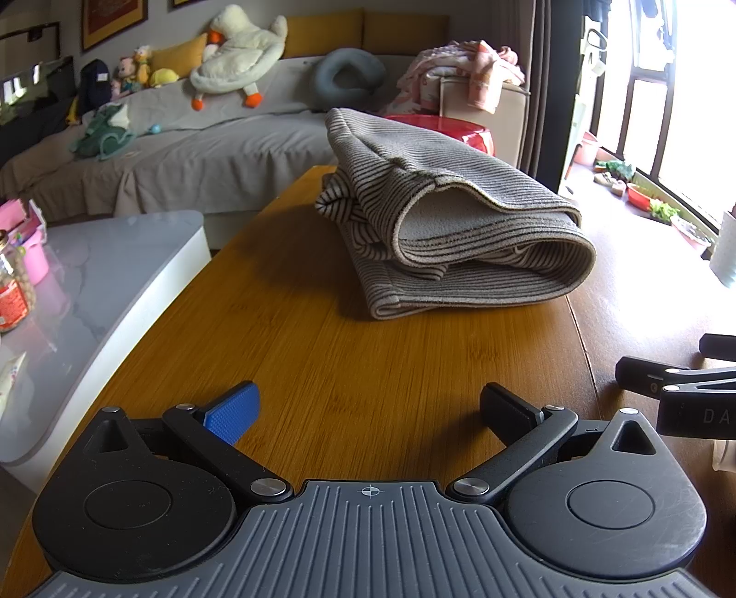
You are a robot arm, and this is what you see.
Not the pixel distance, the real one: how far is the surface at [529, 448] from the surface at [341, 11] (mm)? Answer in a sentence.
The actual distance between the surface at [529, 448] and the surface at [341, 11] is close to 1811 mm.
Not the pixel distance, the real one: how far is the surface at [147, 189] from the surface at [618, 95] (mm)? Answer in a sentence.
The actual distance between the surface at [147, 189] and the surface at [618, 95] is close to 4030 mm.
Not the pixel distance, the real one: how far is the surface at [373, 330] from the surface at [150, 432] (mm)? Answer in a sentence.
The actual distance between the surface at [373, 330] and the surface at [150, 432] is close to 133 mm.
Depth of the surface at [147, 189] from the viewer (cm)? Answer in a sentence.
Seen from the camera, the surface at [147, 189] lies at a depth of 100.8 cm.
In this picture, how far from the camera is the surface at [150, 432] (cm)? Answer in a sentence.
The estimated depth of the surface at [150, 432] from the camera is 8.0 cm.
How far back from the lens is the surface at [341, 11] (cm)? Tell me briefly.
The surface at [341, 11] sits 118.6 cm from the camera.
